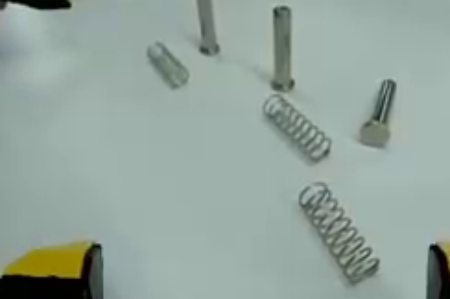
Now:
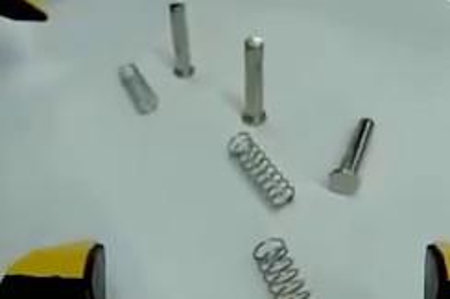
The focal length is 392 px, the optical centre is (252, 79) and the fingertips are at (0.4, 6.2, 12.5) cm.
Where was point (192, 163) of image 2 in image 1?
[225, 130]
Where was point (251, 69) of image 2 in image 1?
[279, 39]
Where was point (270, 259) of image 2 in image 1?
[315, 203]
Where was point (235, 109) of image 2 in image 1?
[263, 80]
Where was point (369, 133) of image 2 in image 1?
[393, 92]
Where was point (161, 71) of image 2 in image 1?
[188, 49]
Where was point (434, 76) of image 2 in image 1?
[446, 46]
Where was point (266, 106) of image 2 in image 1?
[293, 74]
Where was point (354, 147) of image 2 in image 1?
[380, 105]
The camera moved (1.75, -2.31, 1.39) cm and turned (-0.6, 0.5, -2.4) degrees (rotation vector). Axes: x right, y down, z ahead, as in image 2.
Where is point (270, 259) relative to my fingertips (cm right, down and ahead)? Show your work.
In image 1: (315, 203)
Lens distortion: too large to triangulate
Depth ≈ 17.0 cm
Right of the camera ≈ 0.8 cm
Down from the camera ≈ 8.5 cm
Offset = (right, down, depth) - fingertips = (0.8, 8.5, 17.0) - (0.4, 6.2, 12.5) = (0.4, 2.3, 4.5) cm
Between the fingers? no
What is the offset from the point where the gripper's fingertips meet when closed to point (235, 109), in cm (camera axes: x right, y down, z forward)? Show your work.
In image 1: (263, 80)
Lens distortion: small
Without the rotation = (263, 80) rotated by (0.6, -0.5, 2.4) degrees = (260, 76)
Parallax in y = 76 - 109 = -33 px
Pixels from centre = 76 - 79 = -3 px
Depth = (focal length × move down - pixels from centre × move ahead) / parallax = (392 × (-2.31) - (-3) × 1.39) / (-33) = (-905.52 - (-4.17)) / (-33) = -901.35 / (-33) = 27.3 cm
Right of the camera = (x - centre x) × depth / focal length = (235 - 252) × 27.3 / 392 = -1.2 cm
Down from the camera = (y - centre y) × depth / focal length = (109 - 79) × 27.3 / 392 = 2.1 cm
Offset = (right, down, depth) - fingertips = (-1.2, 2.1, 27.3) - (0.4, 6.2, 12.5) = (-1.6, -4.1, 14.8) cm
Between the fingers? no
